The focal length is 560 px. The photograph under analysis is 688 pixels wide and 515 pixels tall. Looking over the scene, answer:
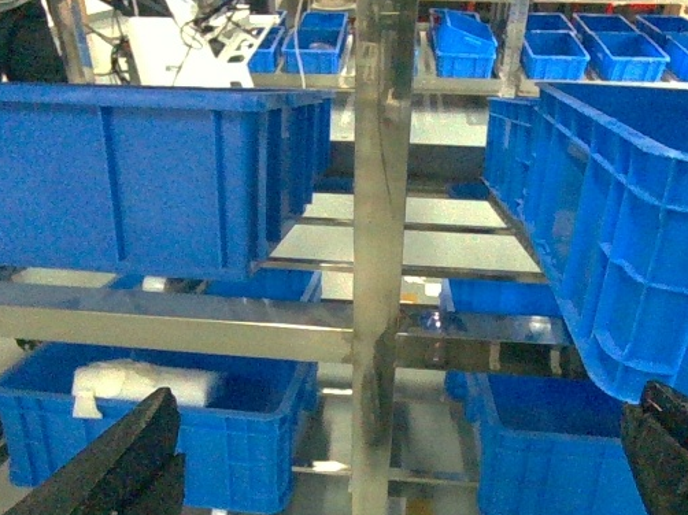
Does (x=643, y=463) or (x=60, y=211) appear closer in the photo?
(x=643, y=463)

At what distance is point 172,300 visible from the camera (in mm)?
519

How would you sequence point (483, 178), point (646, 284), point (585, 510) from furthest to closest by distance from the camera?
point (483, 178)
point (585, 510)
point (646, 284)

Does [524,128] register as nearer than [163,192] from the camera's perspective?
No

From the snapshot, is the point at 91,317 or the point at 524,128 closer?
the point at 91,317

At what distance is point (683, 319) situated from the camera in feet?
1.076

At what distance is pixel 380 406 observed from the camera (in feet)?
1.681

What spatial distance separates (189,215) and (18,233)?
0.174m

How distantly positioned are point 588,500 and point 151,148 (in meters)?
0.687

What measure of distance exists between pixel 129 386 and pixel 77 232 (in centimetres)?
29.8

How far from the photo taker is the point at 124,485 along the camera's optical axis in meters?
0.079

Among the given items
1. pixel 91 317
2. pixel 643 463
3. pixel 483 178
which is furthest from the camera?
pixel 483 178

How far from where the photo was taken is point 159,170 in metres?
0.501

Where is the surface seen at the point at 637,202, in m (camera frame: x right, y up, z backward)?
(0.183, 0.035, -0.338)

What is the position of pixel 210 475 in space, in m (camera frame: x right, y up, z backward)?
(-0.183, -0.303, -0.759)

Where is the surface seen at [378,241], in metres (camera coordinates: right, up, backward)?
(0.028, 0.012, -0.428)

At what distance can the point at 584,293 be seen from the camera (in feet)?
1.445

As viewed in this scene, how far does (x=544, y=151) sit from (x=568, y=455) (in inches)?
15.27

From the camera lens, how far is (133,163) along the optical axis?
50.1 centimetres

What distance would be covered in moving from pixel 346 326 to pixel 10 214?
0.339m

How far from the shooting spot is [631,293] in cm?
34.6

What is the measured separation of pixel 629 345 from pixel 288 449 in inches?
21.29

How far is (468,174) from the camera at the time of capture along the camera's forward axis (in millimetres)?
1151
